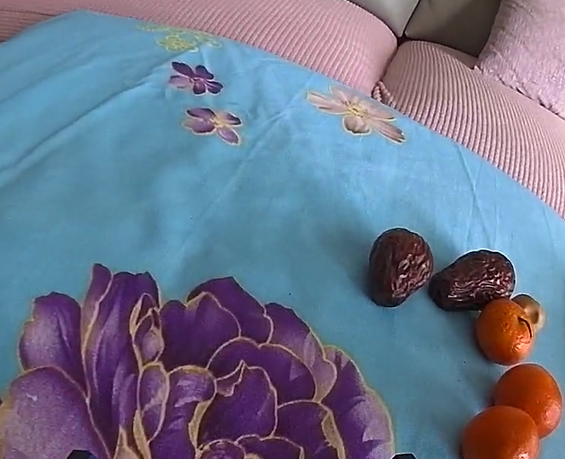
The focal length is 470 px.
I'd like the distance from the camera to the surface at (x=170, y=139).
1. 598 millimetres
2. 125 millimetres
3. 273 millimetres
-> 3. 273 millimetres
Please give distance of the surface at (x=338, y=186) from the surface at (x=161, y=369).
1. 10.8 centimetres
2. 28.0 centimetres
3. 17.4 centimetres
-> 3. 17.4 centimetres
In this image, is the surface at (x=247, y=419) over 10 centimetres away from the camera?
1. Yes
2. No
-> 1. Yes
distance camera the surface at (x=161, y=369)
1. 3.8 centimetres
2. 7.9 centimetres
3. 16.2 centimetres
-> 3. 16.2 centimetres
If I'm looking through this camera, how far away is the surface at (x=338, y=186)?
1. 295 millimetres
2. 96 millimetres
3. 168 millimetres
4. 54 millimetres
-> 1. 295 millimetres
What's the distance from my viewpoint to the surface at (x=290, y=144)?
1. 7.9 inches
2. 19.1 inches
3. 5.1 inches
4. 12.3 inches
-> 4. 12.3 inches
